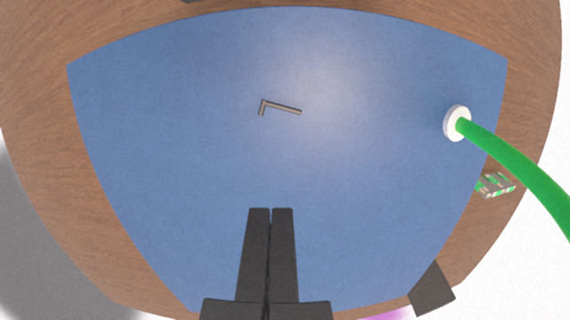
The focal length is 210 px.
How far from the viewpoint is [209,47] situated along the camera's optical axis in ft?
1.027

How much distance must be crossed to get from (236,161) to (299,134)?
13.8cm

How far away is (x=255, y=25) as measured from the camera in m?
0.300

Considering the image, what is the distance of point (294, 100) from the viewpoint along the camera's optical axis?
367mm

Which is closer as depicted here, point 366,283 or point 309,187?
point 309,187

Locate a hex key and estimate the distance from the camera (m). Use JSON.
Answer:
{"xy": [278, 107], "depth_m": 0.364}

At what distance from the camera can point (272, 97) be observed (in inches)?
14.29

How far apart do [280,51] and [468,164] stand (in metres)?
0.596

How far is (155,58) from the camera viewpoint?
0.310 m

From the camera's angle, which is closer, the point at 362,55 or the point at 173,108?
the point at 362,55

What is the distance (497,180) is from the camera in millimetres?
1540

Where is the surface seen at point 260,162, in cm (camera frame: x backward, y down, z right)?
(-42.4, 0.4, -4.9)

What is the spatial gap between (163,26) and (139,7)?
122.4 centimetres

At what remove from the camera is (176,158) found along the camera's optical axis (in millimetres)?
411

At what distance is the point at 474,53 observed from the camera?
1.016ft

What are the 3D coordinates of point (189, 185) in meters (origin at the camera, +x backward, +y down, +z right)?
(-0.445, 0.058, -0.218)

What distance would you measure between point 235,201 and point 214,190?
55 mm

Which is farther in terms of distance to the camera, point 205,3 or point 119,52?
point 205,3
